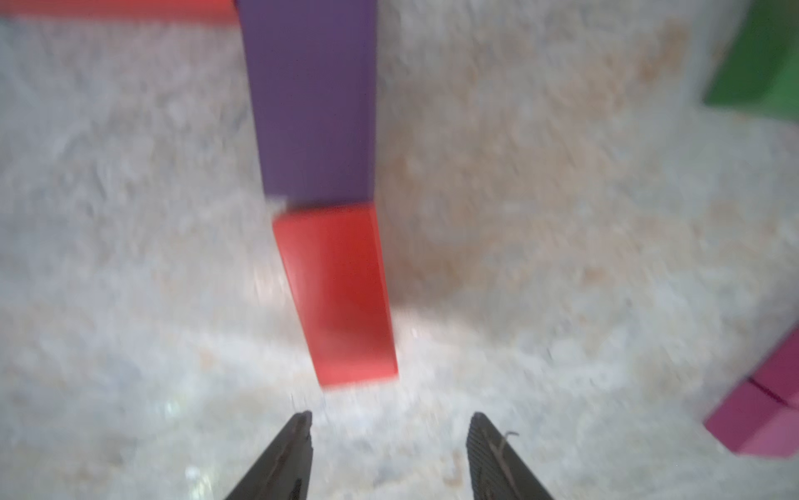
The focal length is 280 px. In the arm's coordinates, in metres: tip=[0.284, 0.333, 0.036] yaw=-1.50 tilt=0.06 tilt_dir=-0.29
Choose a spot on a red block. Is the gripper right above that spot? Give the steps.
Red block: pixel (328, 240)
Where the gripper would land: (389, 361)
Gap right in the image ≈ -0.018 m
Gap up in the image ≈ 0.057 m
Image right, in the arm's axes = (cos(yaw), sin(yaw)) = (cos(-1.50), sin(-1.50)) = (0.071, -0.997)
Image up, in the arm's axes = (-sin(yaw), cos(yaw)) = (0.997, 0.071)
Move = gap right × image right + gap up × image up = -0.018 × (0.071, -0.997) + 0.057 × (0.997, 0.071) = (0.056, 0.022) m
Goal = tip + move = (0.284, 0.333) + (0.056, 0.022) = (0.340, 0.355) m
Distance to move = √(0.056² + 0.022²) = 0.060 m
Lined up (within 0.02 m)? 0.060 ≥ 0.02, so no
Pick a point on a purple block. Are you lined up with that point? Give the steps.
Purple block: pixel (309, 40)
Where the gripper would land: (389, 361)
Gap right in the image ≈ -0.019 m
Gap up in the image ≈ 0.102 m
Image right, in the arm's axes = (cos(yaw), sin(yaw)) = (cos(-1.50), sin(-1.50)) = (0.071, -0.997)
Image up, in the arm's axes = (-sin(yaw), cos(yaw)) = (0.997, 0.071)
Move = gap right × image right + gap up × image up = -0.019 × (0.071, -0.997) + 0.102 × (0.997, 0.071) = (0.100, 0.026) m
Goal = tip + move = (0.284, 0.333) + (0.100, 0.026) = (0.384, 0.359) m
Distance to move = √(0.100² + 0.026²) = 0.103 m
Lined up (within 0.02 m)? 0.103 ≥ 0.02, so no
